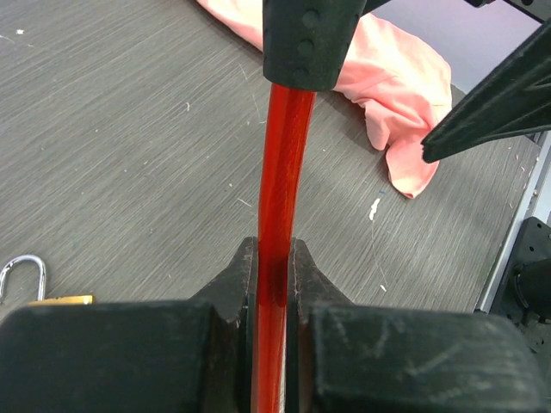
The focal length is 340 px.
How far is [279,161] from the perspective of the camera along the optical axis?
3.86 inches

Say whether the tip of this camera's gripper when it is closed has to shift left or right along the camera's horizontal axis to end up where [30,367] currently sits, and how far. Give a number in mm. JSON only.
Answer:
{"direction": "left", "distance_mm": 20}

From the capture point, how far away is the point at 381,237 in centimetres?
37.8

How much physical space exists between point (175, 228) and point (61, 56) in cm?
25.1

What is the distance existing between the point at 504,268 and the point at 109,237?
437mm

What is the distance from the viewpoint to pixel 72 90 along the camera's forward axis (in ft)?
1.213

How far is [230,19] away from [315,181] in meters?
0.244

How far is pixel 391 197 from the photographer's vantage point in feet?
1.325

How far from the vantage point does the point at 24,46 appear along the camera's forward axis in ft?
1.246

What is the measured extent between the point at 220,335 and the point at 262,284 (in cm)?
7.6

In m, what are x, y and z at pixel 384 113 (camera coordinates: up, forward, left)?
(0.111, 0.393, -0.127)

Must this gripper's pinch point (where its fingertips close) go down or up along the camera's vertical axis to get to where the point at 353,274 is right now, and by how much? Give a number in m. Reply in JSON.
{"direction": "down", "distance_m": 0.052}

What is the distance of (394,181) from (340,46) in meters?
0.354

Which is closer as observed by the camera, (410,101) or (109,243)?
(109,243)

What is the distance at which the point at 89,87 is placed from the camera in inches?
14.81

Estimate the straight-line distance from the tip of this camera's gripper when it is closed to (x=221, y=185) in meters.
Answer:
0.223

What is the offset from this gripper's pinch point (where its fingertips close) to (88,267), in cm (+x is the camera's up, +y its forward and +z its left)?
(-3.6, 15.0, 16.6)

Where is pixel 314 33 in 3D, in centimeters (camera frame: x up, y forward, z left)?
(3.8, 7.3, -0.8)

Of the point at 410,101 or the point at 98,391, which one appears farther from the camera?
the point at 410,101

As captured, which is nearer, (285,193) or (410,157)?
(285,193)

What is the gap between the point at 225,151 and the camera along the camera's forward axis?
0.380m

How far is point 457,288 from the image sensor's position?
37.3 cm

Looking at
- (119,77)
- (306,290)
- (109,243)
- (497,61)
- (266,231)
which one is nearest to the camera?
(306,290)

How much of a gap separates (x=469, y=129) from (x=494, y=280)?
34.3 cm

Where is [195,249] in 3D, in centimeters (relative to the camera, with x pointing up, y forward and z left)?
(-4.0, 32.8, 7.8)

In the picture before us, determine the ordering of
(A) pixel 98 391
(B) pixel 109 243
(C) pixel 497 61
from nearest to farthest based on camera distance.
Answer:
(A) pixel 98 391 < (B) pixel 109 243 < (C) pixel 497 61

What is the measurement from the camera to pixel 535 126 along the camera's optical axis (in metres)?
0.132
